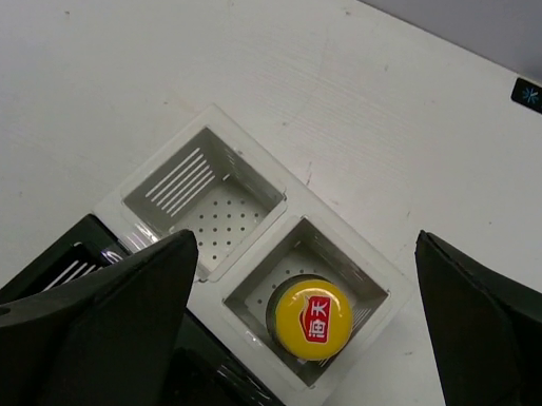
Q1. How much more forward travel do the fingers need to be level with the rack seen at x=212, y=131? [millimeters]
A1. 129 mm

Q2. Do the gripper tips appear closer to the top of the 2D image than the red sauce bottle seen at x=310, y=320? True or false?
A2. True

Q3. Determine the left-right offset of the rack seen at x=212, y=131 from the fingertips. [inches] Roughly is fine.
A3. 3 in left

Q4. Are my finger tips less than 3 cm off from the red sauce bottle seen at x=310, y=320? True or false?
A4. False

